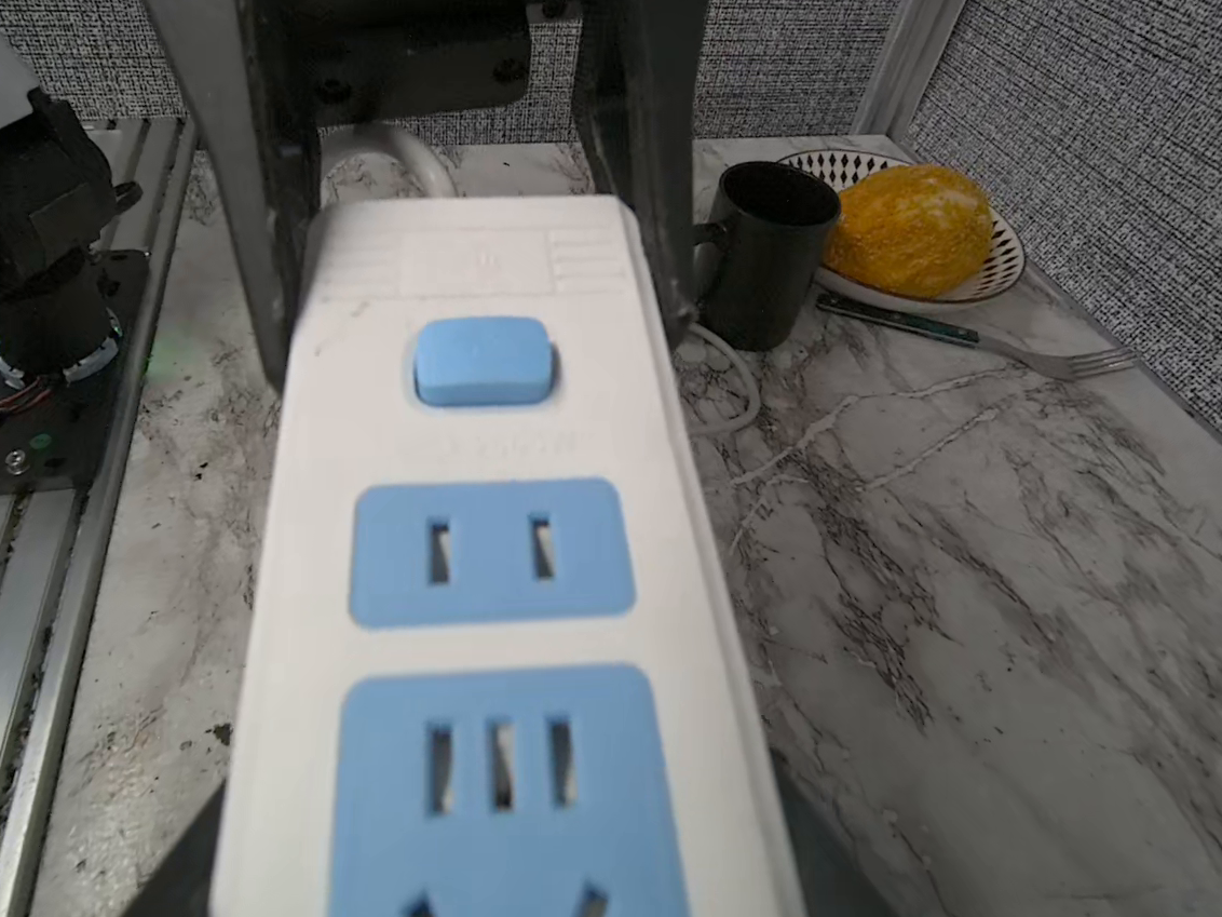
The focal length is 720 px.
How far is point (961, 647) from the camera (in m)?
0.39
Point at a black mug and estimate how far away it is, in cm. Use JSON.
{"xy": [760, 280], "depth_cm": 51.2}
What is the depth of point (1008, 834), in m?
0.33
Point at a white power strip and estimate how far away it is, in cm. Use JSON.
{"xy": [508, 855], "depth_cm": 6.9}
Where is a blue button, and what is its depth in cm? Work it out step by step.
Position in the image: (487, 361)
Opposite edges: (414, 362), (553, 360)
Size in pixels = √((553 − 414)² + (362 − 360)²) = 139 px
Real size ≈ 2.1 cm
Depth = focal length × real size / size in pixels = 720 × 2.1 / 139 = 10.9 cm
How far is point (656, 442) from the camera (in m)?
0.10
